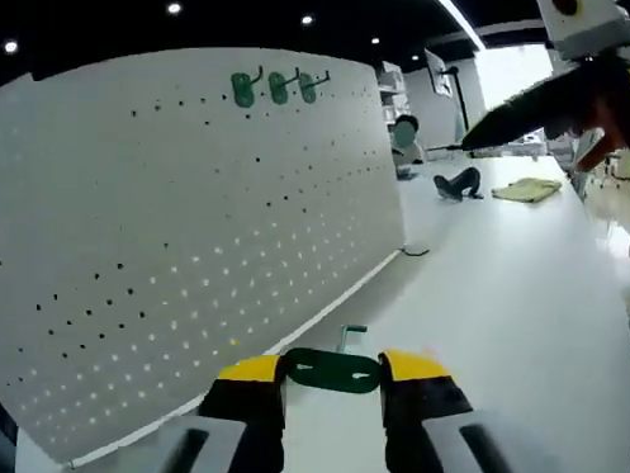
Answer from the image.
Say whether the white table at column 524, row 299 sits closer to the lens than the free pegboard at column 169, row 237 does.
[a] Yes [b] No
b
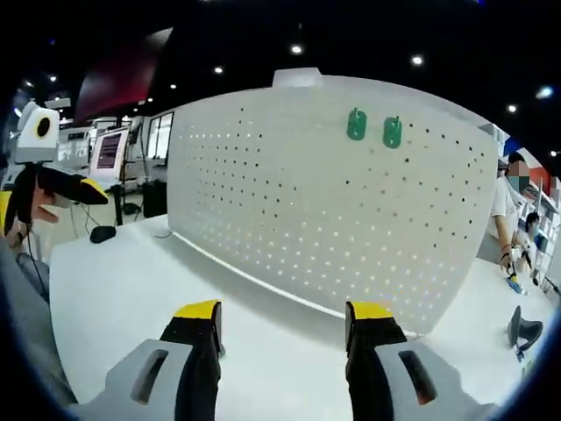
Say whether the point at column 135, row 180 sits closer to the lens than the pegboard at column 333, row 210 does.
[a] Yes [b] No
b
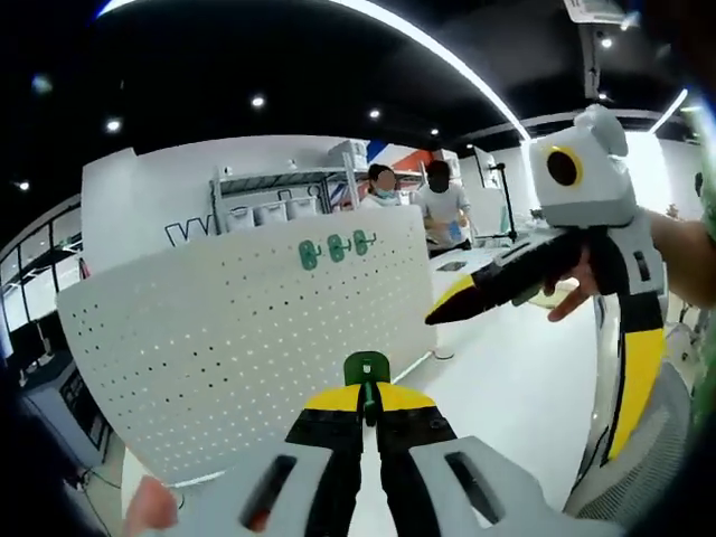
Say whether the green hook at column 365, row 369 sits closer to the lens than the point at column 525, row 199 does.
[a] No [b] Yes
b
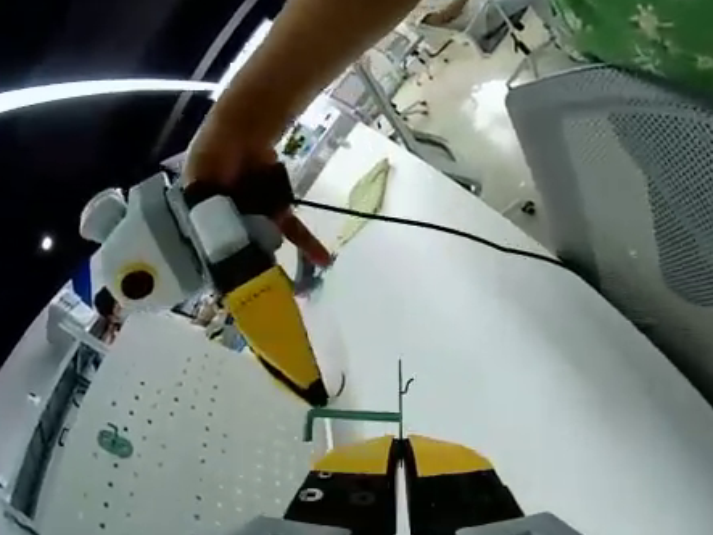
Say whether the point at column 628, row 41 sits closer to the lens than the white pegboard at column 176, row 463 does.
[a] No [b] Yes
b
